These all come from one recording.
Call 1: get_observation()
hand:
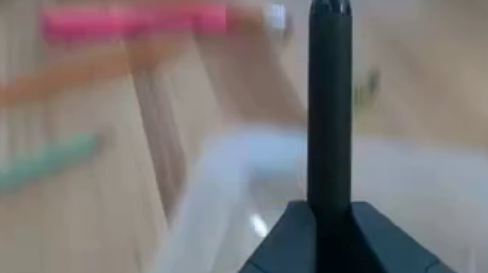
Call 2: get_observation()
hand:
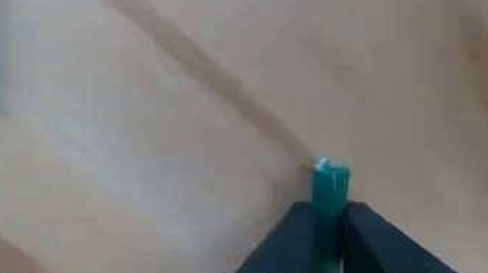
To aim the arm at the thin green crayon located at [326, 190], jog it 0.0 inches to the right and 0.3 inches up.
